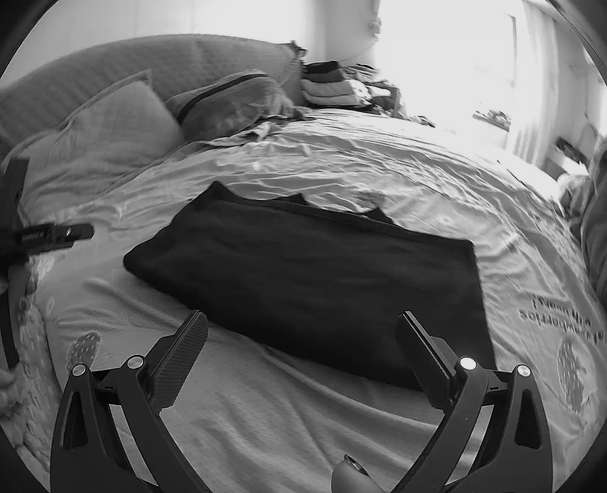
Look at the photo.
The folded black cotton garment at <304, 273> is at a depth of 24 cm.
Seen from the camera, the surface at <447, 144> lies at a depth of 90 cm.
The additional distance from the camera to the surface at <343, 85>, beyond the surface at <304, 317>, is 128 cm.
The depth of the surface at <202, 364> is 17 cm.
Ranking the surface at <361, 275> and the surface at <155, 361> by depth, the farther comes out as the surface at <361, 275>.
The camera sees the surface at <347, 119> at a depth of 116 cm.
